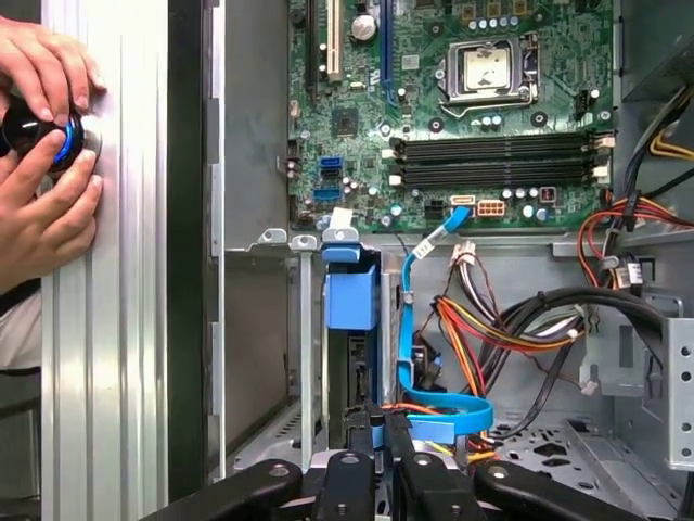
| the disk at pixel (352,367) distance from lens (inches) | 8.2 |
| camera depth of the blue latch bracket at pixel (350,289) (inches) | 8.0 |
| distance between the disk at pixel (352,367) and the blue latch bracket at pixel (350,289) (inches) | 1.5 |
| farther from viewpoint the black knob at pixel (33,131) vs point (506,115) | black knob at pixel (33,131) |
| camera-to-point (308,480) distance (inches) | 4.5 |
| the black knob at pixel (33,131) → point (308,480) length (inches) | 16.7 |
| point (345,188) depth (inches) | 13.6 |
